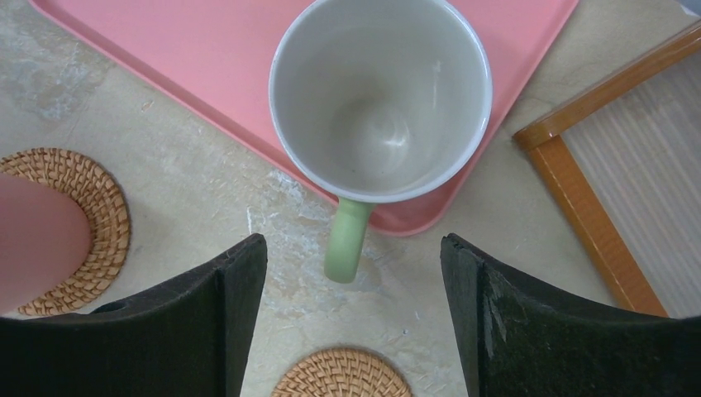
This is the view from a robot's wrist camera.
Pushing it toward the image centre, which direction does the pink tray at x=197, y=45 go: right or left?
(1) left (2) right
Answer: (2)
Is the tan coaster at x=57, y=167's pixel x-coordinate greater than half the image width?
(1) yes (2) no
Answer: (2)
